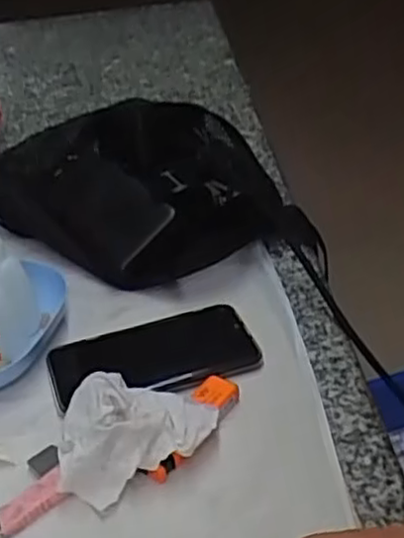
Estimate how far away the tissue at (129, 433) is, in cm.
41.5
